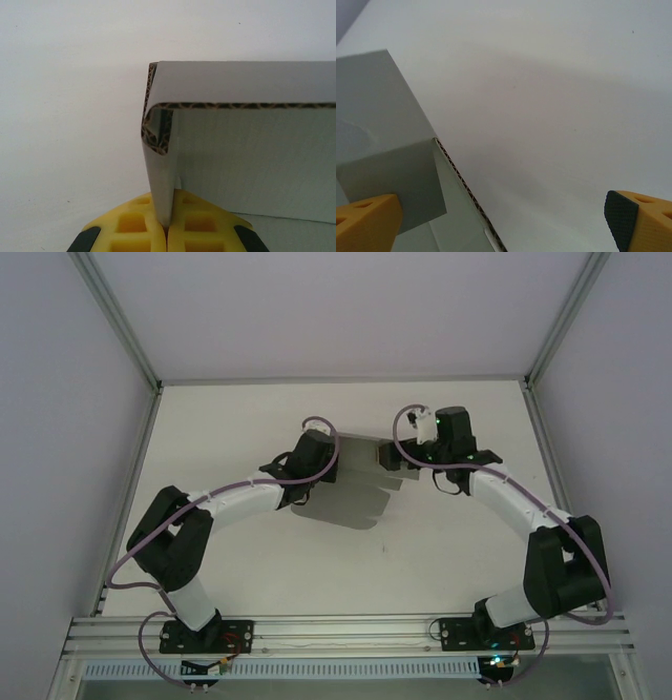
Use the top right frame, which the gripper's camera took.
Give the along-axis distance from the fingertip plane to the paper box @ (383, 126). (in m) 0.015
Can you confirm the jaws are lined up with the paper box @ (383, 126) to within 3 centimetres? no
